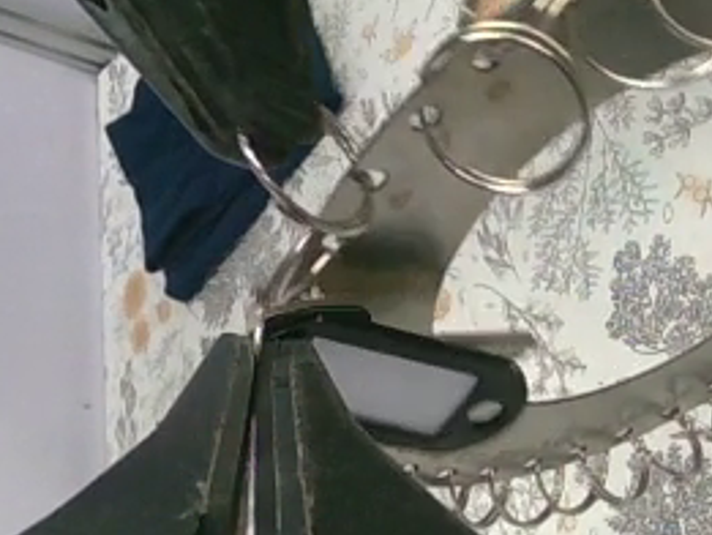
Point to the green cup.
I can't find the green cup in this picture.

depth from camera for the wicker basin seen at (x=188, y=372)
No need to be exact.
This photo doesn't show any wicker basin.

